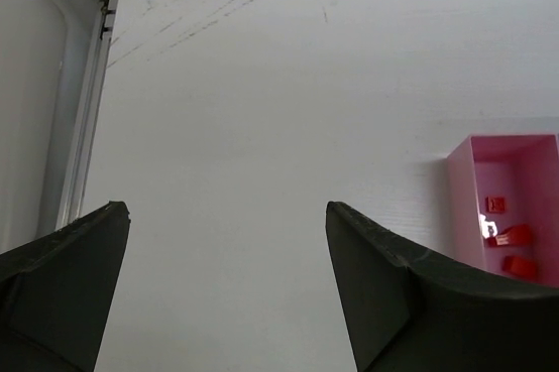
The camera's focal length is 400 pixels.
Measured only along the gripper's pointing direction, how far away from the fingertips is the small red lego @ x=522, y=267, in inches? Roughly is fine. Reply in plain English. The remaining forward travel before the fingers are even with the small red lego @ x=522, y=267 is 3 inches.
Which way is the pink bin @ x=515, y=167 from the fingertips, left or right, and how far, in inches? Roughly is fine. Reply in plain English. The TCP must translate sideways to align with the pink bin @ x=515, y=167, by 12 inches right.
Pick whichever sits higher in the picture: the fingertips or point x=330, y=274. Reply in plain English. The fingertips are higher in the picture.
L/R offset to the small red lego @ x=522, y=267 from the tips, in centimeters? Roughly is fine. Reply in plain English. To be in line with the small red lego @ x=522, y=267, the fingertips should slide 28 centimeters right.
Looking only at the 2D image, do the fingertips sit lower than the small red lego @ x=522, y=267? No.
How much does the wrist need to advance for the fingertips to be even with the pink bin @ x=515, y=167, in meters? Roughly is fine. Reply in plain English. Projected onto the approach axis, the distance from the fingertips to the pink bin @ x=515, y=167 comes to 0.18 meters.
